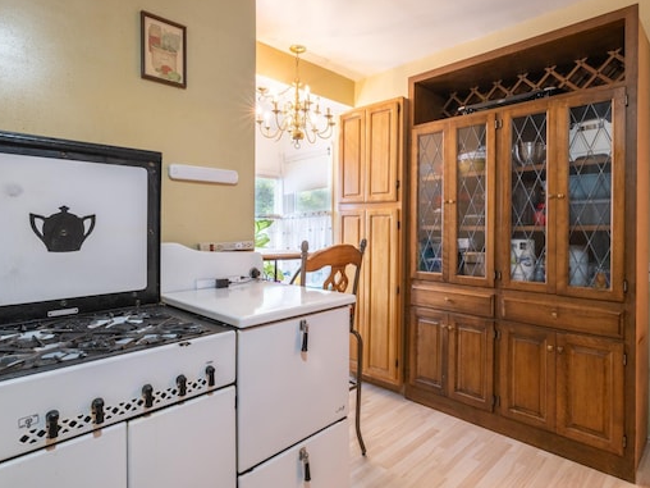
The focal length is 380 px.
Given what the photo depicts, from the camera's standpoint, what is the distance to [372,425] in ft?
8.02

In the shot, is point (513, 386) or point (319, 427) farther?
point (513, 386)

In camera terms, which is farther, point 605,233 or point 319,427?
point 605,233

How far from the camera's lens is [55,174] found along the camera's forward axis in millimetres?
1329

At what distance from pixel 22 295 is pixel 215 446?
780 mm

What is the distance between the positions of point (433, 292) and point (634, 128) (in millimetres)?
1467

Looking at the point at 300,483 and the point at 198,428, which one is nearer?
the point at 198,428

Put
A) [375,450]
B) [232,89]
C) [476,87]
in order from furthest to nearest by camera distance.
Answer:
1. [476,87]
2. [375,450]
3. [232,89]

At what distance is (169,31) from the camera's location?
5.22ft

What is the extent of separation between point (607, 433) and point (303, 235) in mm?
3382

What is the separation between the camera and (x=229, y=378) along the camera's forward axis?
3.75ft

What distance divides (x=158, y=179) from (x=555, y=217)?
202 centimetres

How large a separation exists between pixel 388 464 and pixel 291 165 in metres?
3.67

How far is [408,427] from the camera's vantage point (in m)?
2.41

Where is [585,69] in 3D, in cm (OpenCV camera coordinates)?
(160, -107, 217)

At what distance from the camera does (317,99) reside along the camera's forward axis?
3.36 meters

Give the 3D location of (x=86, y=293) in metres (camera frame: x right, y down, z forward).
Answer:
(-0.83, 0.17, 1.39)

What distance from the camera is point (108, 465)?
0.94 m

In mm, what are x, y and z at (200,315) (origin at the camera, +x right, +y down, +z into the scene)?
(-413, 238, 1308)

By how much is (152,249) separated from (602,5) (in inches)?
113

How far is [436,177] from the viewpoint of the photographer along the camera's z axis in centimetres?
261

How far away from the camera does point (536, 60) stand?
2.28 metres

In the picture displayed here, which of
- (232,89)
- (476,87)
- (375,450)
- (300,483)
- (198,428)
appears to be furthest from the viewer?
(476,87)
